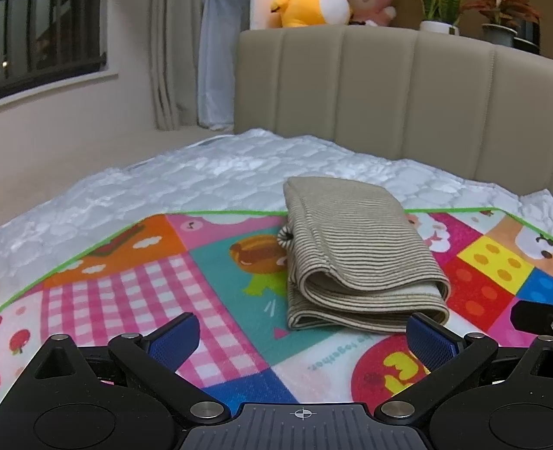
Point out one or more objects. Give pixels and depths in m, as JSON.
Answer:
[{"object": "colourful patchwork play mat", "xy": [137, 280], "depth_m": 0.336}, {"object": "beige-and-brown striped knit garment", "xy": [357, 254], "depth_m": 0.289}]

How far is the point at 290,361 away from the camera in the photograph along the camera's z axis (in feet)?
0.828

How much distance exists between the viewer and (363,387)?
22.5 cm

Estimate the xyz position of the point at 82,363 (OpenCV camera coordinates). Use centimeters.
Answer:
(-5.2, 3.6, 6.9)

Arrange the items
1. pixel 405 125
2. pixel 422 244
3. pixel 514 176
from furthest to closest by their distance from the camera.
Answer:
pixel 405 125, pixel 514 176, pixel 422 244

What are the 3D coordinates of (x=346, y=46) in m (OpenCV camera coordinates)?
(0.167, -0.451, 0.713)

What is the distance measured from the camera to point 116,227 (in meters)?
0.454

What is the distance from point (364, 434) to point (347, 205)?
30.9 centimetres

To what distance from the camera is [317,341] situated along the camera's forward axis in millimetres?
270

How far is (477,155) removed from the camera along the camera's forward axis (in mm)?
615

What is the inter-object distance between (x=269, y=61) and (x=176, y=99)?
2.971 feet

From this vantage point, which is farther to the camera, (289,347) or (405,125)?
(405,125)

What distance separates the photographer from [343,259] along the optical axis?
0.285m

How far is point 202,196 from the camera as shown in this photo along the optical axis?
54.1 centimetres

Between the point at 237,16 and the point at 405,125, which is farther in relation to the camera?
the point at 237,16

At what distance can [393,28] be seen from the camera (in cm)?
64.6

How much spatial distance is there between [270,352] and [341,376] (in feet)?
0.207

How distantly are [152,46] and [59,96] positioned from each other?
1.729ft
